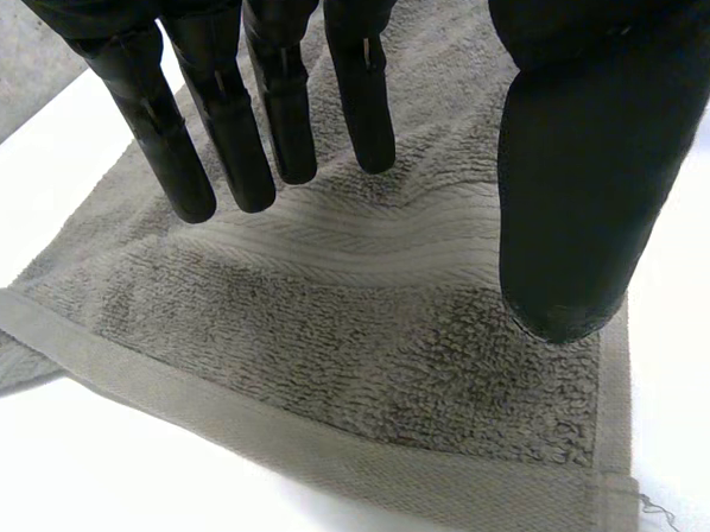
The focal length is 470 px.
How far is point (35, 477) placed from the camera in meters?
0.194

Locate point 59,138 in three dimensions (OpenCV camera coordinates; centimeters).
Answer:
(-34.5, -14.9, 54.5)

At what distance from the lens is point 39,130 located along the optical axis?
611 millimetres

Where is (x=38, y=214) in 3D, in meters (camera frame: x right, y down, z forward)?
(-0.286, -0.047, 0.420)

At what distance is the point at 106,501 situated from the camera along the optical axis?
18.0 centimetres

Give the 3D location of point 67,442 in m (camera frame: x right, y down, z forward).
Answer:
(-0.125, 0.077, 0.201)

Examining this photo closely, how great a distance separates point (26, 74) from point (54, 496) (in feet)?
2.302

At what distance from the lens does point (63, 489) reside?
0.613 ft

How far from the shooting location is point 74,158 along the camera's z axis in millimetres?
482

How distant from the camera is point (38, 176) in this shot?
0.487m

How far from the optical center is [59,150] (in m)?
0.518

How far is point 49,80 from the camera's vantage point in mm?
693

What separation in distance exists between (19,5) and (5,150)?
0.216 meters

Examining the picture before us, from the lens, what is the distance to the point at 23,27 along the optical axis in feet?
2.168
